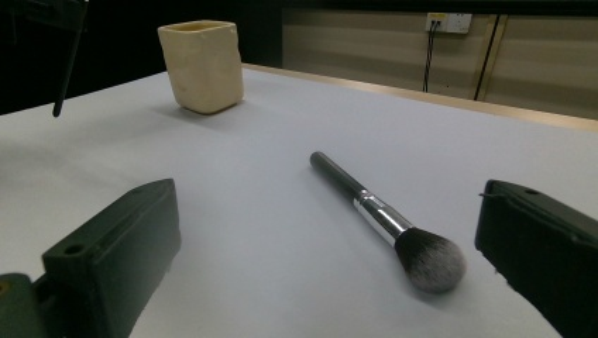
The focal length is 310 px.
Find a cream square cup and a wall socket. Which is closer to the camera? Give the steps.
Cream square cup: pixel (200, 42), depth ≈ 36.7 cm
Wall socket: pixel (456, 21), depth ≈ 124.0 cm
Depths: 36.7 < 124.0
Answer: cream square cup
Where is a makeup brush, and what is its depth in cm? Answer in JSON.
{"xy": [430, 257], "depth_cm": 16.9}
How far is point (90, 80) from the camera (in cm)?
77.3
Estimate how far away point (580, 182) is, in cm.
25.5
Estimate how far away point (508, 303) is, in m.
0.168
